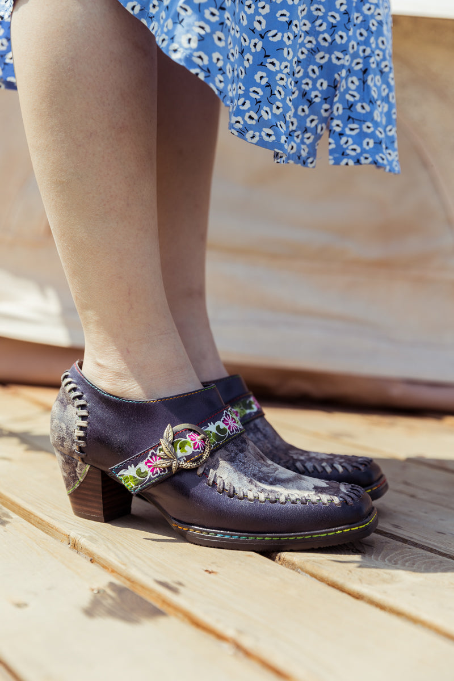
How far is the surface at [83, 278] away from the leaf-shaped metal buckle at [171, 452] in cm?
13.6
Distance of the leaf-shaped metal buckle from the lens in cm?
66.5
Find the real distance, not the image one, between the surface at [17, 547] and the surface at [307, 543]. I need it in cm.
20.0
From where this photo was taken, how far away is the surface at [17, 547] in cm?
64.9
Distance of the surface at [307, 543] from the lens in cm?
65.8
does the surface at [83, 278] sit further than 30 cm away from the lens
Yes
